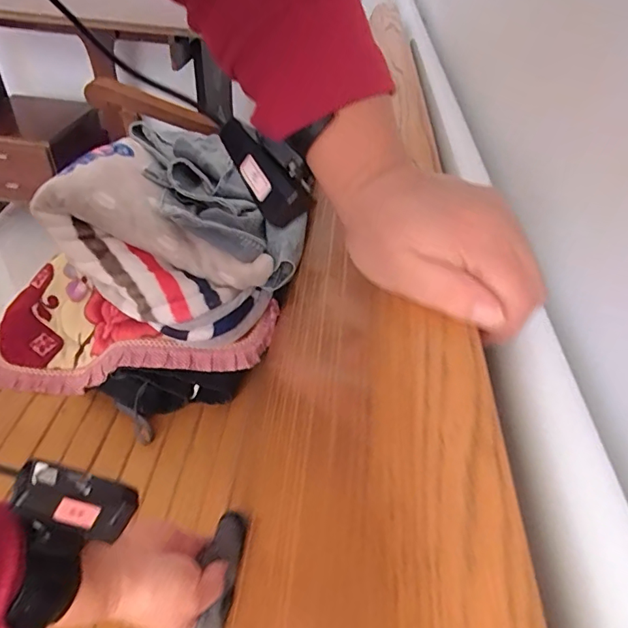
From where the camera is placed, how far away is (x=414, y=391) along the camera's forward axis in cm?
20.3

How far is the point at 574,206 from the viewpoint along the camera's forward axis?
1.588 feet

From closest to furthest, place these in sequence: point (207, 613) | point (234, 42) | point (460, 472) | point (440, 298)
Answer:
point (460, 472) < point (440, 298) < point (234, 42) < point (207, 613)

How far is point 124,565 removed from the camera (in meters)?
0.33

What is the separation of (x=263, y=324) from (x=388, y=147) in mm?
527

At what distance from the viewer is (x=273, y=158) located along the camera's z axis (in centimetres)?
28.8

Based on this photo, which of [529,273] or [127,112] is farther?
[127,112]

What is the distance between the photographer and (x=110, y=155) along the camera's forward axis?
69.8cm

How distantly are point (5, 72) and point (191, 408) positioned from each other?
135.2 cm

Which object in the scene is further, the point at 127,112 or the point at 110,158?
the point at 127,112

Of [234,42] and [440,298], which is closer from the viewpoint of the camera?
[440,298]

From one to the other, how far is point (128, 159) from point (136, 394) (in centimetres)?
34.8

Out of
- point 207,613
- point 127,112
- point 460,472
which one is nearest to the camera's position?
point 460,472

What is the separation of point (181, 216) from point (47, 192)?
17.5 centimetres

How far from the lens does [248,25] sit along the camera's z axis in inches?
10.03

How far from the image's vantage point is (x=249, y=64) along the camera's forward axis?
0.27 metres

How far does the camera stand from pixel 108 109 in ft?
3.33

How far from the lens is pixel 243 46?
26.3 centimetres

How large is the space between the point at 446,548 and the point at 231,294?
1.925 feet

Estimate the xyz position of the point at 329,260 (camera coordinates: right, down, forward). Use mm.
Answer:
(23, -76, 683)

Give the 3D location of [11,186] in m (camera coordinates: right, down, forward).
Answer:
(-0.884, -0.373, 1.413)

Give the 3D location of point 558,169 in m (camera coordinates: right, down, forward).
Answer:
(0.224, -0.133, 0.444)

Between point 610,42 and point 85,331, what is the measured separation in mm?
755
